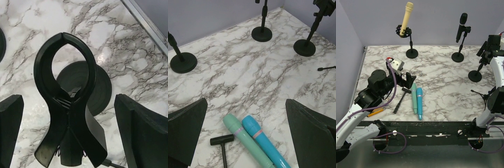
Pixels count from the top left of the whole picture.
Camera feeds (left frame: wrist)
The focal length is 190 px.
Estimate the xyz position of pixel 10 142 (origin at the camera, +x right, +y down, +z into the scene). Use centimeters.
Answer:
(-4.6, 3.6, 11.7)

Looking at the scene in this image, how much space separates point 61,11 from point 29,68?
0.427 ft

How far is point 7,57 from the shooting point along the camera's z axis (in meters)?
0.368

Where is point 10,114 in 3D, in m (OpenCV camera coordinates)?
(-0.047, 0.020, 0.118)

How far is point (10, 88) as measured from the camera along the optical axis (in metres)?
0.371

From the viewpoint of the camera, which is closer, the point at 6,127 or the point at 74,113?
the point at 6,127

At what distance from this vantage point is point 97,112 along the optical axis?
36.1 cm

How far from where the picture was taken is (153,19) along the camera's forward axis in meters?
0.364

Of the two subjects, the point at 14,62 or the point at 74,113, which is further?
the point at 14,62

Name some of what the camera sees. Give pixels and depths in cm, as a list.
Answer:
- empty clip [68,125]: 13.5 cm

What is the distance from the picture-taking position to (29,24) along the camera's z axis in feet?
1.193

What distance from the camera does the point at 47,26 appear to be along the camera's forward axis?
363 mm

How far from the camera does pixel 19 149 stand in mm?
376

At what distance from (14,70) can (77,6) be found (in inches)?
7.07

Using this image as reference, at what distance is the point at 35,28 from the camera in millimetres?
364

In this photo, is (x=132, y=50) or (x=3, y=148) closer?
(x=3, y=148)

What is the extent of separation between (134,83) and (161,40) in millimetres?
102

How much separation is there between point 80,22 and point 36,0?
100 millimetres
